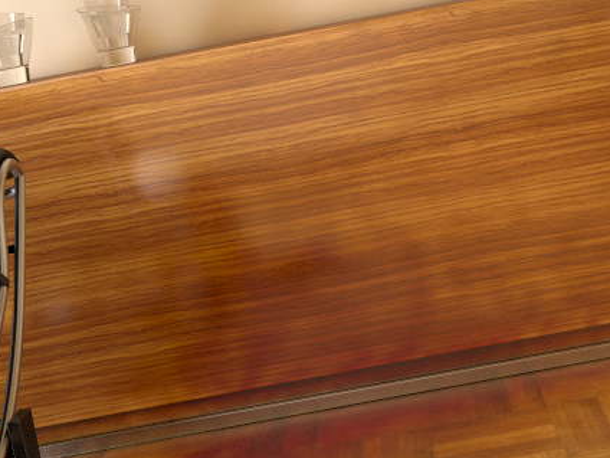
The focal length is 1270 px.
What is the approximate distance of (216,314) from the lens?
3079 mm

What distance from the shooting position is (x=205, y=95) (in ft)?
9.78

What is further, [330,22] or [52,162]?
[330,22]

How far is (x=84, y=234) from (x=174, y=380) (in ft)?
1.35

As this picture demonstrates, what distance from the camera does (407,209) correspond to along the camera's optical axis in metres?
3.00

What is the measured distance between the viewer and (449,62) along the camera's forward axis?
2932mm

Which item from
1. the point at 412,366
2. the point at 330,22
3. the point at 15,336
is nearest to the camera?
the point at 15,336

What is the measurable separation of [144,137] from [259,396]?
26.9 inches

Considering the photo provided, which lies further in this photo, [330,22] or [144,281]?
[330,22]

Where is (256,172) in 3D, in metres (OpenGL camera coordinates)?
(-0.11, 0.14, -3.01)

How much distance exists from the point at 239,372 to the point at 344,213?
1.50 feet

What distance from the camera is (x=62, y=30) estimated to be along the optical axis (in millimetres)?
3412

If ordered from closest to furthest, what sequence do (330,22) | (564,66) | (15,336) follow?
(15,336) < (564,66) < (330,22)

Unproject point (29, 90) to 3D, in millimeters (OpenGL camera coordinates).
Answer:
(-644, 327, -3002)

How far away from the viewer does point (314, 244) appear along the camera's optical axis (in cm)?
303

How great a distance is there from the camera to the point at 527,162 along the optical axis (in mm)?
2966

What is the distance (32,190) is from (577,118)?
1.29 metres

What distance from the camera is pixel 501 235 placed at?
3.00 meters

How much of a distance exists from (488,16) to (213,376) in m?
1.07

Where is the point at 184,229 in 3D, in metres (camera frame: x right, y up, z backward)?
(-0.28, 0.00, -3.04)

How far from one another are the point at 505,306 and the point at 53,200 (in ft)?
3.60

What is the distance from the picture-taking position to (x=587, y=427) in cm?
266

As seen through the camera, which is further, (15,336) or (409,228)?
(409,228)
